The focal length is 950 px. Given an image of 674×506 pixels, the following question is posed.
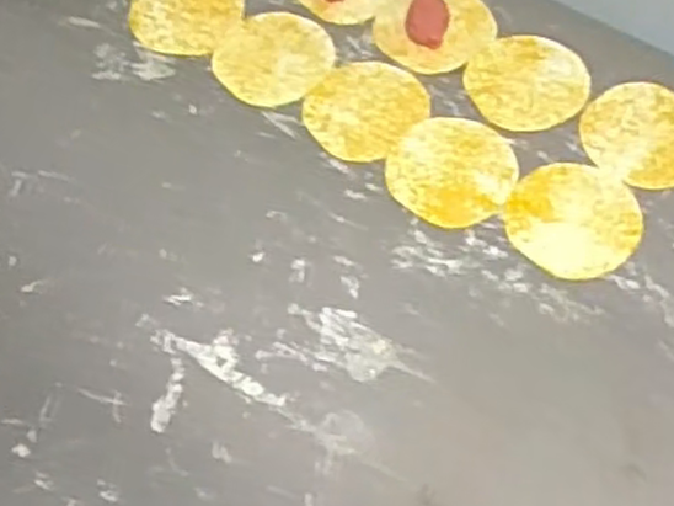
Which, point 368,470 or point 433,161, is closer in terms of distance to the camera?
point 368,470

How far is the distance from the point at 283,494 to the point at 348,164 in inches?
8.74

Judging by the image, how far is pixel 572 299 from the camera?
571 mm

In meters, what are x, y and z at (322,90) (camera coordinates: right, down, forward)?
(-0.010, -0.112, 0.658)

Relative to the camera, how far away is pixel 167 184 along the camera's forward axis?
0.621m

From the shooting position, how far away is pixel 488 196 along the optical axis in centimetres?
61.1

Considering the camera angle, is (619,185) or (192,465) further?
(619,185)

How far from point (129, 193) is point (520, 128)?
0.263 meters

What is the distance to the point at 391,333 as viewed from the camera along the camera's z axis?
562 millimetres

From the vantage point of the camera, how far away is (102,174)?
624mm

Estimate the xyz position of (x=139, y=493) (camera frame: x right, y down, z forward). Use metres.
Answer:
(-0.105, 0.128, 0.510)

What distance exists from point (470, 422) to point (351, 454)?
0.226 ft

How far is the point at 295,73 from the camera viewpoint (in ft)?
2.194

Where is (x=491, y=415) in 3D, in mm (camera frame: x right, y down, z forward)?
(86, 91, 534)

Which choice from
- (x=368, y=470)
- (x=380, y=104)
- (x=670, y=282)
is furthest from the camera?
(x=380, y=104)

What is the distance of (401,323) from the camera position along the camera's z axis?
1.855 feet

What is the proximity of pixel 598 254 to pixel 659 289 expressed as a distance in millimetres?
42

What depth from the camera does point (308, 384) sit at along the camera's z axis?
1.787ft

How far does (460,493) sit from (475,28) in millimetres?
342

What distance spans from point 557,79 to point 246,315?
0.897 feet

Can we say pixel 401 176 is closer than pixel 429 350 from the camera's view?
No

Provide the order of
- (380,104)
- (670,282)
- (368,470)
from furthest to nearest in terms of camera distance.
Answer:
(380,104) > (670,282) > (368,470)

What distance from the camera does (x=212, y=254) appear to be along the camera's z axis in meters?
0.591
